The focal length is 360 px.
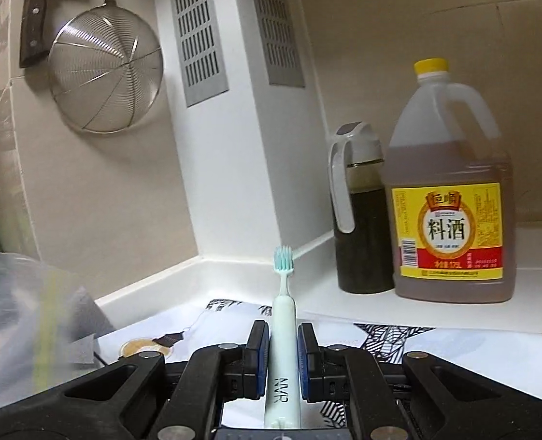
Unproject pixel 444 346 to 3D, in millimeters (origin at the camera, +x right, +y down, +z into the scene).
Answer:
(124, 89, 231)

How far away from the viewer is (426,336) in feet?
0.813

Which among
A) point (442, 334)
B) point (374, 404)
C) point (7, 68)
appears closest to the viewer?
point (374, 404)

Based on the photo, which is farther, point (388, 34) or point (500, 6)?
point (388, 34)

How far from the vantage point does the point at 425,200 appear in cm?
33.3

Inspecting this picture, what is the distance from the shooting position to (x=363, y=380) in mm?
74

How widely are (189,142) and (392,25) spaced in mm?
307

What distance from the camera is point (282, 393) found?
0.097 metres

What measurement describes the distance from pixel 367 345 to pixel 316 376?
0.194m

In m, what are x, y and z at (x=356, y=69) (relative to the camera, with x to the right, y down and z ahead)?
(0.113, -0.204, 0.457)

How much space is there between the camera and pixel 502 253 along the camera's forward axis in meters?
0.302

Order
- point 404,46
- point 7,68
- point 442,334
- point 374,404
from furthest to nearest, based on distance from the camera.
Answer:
point 404,46 > point 7,68 > point 442,334 > point 374,404

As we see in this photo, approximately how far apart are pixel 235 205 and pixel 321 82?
0.216 m

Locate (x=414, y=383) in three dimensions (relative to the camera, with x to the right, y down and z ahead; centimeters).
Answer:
(3.3, 3.7, 7.4)

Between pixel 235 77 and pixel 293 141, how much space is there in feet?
0.352

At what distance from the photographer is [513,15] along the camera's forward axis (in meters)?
0.310

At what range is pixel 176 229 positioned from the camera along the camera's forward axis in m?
0.486

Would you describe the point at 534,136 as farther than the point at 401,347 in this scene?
Yes

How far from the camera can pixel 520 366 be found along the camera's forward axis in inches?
7.20

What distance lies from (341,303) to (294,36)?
1.157 feet

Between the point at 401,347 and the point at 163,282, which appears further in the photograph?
the point at 163,282

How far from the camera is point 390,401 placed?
6.4 centimetres
